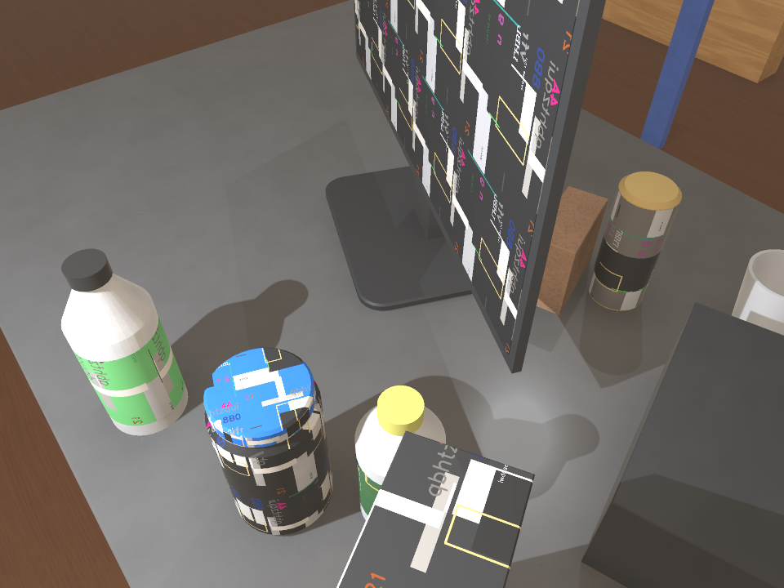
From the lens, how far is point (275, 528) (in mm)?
476

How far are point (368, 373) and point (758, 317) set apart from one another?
1.146 feet

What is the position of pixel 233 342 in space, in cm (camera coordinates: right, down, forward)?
(-15.0, 4.6, 62.0)

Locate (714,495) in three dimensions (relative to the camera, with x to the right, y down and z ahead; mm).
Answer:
(203, 126, 411)

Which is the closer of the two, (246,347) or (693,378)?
(693,378)

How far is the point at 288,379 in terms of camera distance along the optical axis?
0.42 metres

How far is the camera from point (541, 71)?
0.35m

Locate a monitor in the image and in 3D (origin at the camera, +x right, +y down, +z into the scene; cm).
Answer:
(466,152), at (5.7, -10.8, 49.8)

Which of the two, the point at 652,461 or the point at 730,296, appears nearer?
the point at 652,461

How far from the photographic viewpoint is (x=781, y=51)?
89.36 inches

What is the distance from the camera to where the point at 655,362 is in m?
0.60

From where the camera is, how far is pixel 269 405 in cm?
40.7

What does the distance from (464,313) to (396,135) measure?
21.5 cm

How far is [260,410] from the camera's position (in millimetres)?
404

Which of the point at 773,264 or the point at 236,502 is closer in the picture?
the point at 236,502

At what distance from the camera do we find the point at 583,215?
0.62 metres

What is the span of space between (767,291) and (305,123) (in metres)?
0.59

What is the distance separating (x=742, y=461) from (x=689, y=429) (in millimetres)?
36

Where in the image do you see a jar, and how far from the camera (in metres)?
(270, 438), 0.397 metres
